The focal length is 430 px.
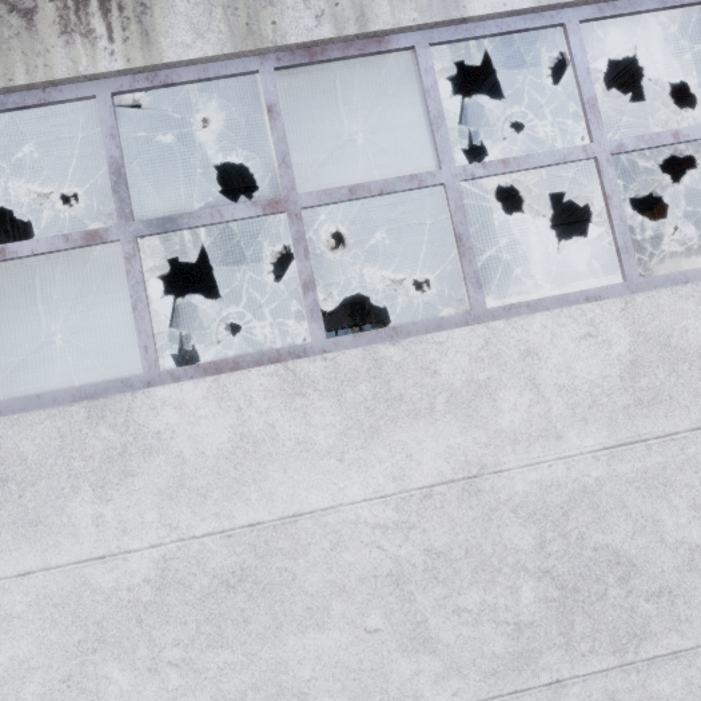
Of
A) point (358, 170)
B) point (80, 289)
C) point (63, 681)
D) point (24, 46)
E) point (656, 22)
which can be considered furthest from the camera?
point (358, 170)

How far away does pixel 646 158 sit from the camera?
11.3m

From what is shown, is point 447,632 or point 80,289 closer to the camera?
point 447,632

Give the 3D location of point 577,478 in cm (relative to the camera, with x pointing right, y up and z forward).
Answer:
(147, -83, 280)

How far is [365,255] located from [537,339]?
11654 millimetres

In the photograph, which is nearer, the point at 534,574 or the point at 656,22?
the point at 534,574

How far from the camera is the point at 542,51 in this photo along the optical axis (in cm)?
529

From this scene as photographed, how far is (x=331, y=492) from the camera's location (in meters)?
2.68

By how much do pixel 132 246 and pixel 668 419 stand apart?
3.70 metres

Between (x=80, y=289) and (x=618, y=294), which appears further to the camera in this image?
(x=80, y=289)

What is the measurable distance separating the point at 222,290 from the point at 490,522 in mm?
13186

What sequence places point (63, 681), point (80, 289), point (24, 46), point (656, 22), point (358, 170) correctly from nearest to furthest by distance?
point (63, 681) → point (24, 46) → point (656, 22) → point (80, 289) → point (358, 170)

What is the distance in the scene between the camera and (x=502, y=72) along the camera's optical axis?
5.69 meters

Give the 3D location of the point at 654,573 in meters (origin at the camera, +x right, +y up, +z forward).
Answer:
(1.96, -1.44, 2.79)

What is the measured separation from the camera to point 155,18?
9.31 feet

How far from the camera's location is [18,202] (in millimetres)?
5473

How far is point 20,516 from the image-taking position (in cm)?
254

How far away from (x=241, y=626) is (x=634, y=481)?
267cm

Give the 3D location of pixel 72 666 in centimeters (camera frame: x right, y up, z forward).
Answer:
(-166, -189, 249)

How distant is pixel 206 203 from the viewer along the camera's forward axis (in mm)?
7436

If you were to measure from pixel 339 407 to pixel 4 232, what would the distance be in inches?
200

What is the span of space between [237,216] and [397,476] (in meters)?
1.99

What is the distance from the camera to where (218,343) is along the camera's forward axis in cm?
1567
